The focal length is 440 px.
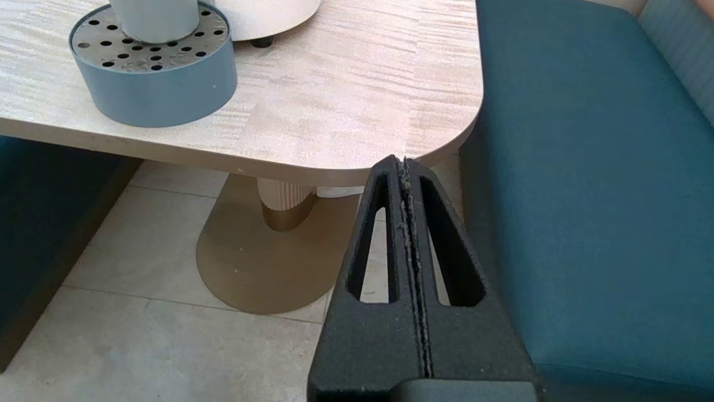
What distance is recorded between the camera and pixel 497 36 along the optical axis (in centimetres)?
109.5

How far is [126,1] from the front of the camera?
0.30 m

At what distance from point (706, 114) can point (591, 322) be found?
29.00 inches

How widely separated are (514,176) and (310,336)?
0.55 m

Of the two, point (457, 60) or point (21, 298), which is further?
point (21, 298)

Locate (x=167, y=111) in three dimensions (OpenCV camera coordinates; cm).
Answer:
(-14.3, -6.8, 32.4)

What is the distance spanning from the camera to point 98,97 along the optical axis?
1.044ft

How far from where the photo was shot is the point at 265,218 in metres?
1.12

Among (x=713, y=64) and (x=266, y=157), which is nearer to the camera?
(x=266, y=157)

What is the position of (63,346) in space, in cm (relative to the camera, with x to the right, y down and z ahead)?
(-61.4, 30.4, 90.4)

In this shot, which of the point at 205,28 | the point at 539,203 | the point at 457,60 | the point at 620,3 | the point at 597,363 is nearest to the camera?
the point at 205,28

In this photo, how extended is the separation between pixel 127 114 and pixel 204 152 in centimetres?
6.2

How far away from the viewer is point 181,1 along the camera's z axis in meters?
0.32

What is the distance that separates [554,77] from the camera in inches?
38.95

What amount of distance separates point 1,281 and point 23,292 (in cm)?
6.5

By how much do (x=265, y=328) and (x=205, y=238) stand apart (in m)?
0.29

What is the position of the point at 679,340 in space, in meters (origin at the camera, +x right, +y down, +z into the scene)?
(0.446, 0.193, 0.587)

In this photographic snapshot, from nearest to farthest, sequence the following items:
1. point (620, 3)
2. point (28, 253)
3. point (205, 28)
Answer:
point (205, 28) → point (28, 253) → point (620, 3)

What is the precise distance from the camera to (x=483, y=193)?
0.84 meters

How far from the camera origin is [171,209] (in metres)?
1.14

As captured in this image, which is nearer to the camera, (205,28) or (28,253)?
(205,28)

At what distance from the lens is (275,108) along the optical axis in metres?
0.36

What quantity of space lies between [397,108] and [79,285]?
3.126ft
